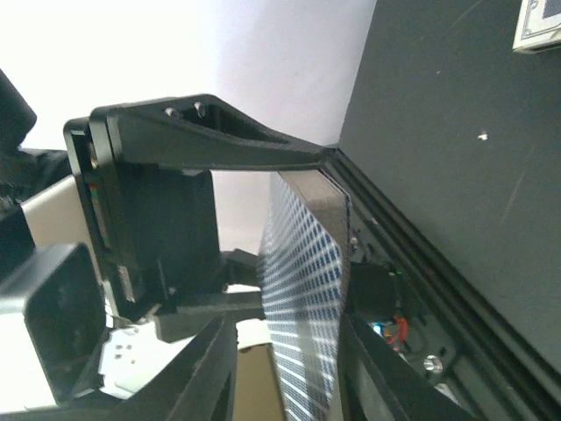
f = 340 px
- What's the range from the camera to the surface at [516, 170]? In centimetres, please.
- about 25.2 cm
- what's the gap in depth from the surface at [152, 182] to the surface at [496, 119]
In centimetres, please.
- about 11.8 cm
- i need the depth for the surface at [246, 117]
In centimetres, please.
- about 16.2 cm
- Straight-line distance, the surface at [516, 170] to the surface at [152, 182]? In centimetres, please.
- about 25.4 cm
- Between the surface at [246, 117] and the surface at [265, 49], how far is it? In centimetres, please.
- about 40.6 cm
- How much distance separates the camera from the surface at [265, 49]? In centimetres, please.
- about 51.5 cm
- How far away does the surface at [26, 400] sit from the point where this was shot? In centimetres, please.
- about 10.2 cm
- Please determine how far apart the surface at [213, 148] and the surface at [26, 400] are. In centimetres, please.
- about 9.9 cm
